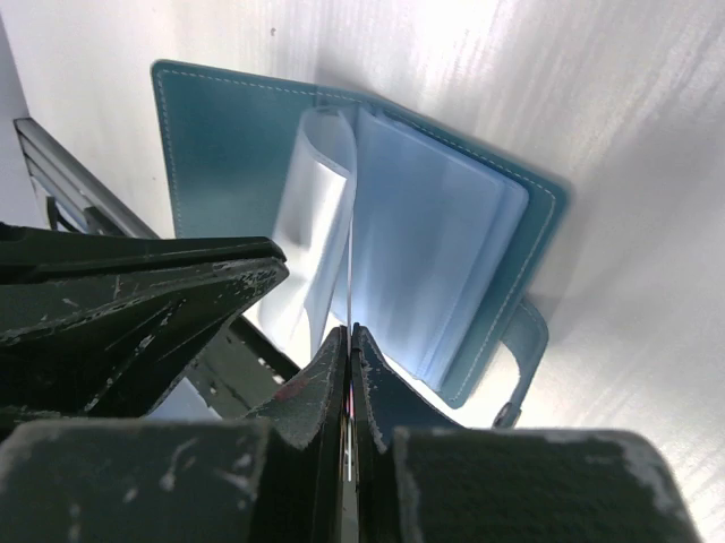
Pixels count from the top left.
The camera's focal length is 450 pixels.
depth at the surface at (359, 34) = 16 cm
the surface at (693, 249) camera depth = 11 cm
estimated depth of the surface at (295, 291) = 19 cm
